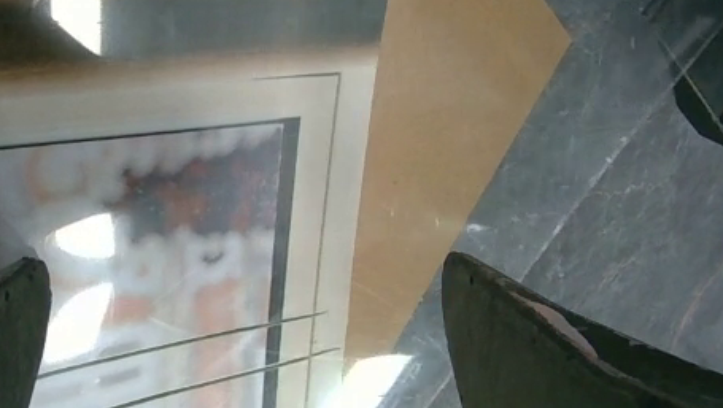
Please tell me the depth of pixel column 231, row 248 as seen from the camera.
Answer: approx. 17.7 cm
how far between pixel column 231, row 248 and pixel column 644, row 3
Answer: approx. 19.5 cm
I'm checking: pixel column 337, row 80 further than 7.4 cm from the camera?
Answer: yes
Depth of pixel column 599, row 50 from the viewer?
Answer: approx. 27.0 cm
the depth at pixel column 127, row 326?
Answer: approx. 16.3 cm
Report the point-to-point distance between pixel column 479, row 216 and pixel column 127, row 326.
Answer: approx. 13.6 cm
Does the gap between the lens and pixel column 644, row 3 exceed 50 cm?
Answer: no
